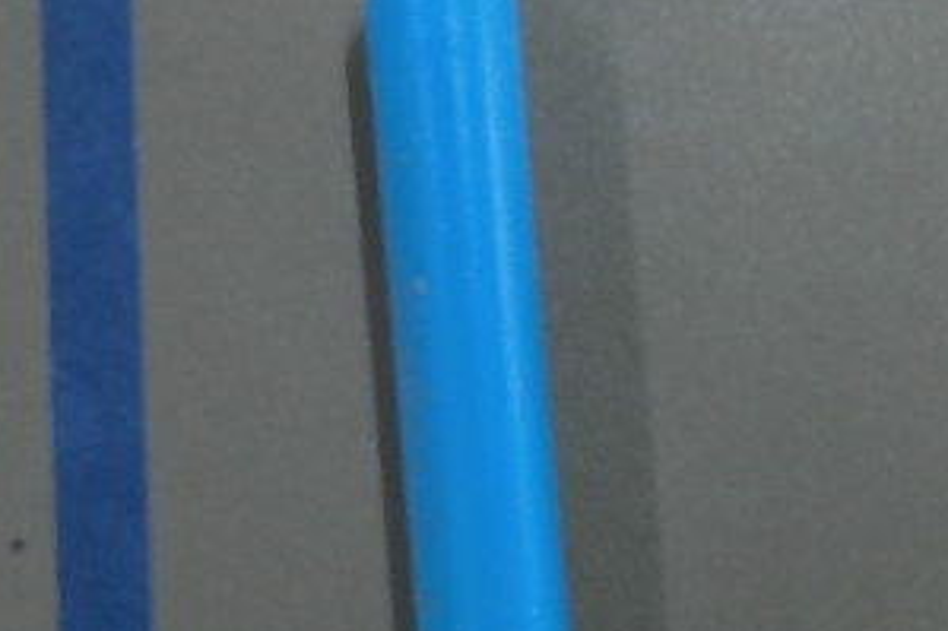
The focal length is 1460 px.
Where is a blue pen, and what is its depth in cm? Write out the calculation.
Location: (445, 1)
Opposite edges: (413, 548), (558, 535)
Apparent size = sqrt((558 - 413)**2 + (548 - 535)**2) = 146 px
Real size ~ 1.5 cm
Distance from the camera = focal length * real size / apparent size = 1460 * 1.5 / 146 = 15.0 cm
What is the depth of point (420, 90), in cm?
14.8
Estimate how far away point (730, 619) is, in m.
0.156
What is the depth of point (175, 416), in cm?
15.8
